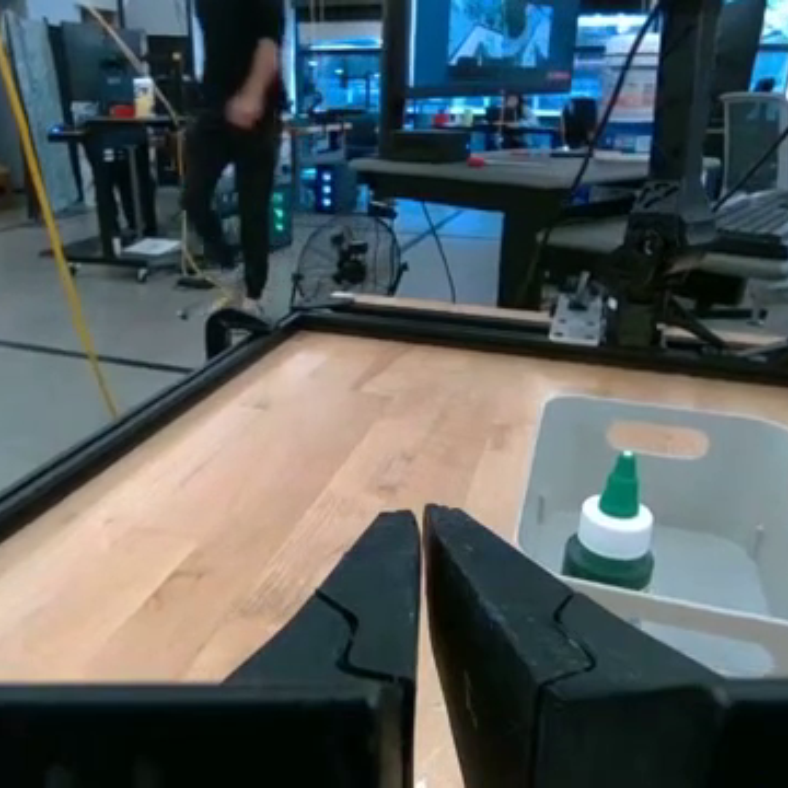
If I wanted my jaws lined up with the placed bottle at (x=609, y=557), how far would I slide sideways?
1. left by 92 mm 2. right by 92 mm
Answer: 2
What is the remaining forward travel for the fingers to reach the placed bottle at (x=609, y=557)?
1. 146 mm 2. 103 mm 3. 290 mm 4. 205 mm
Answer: 1
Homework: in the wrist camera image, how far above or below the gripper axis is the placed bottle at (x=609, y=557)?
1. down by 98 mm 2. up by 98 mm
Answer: 1
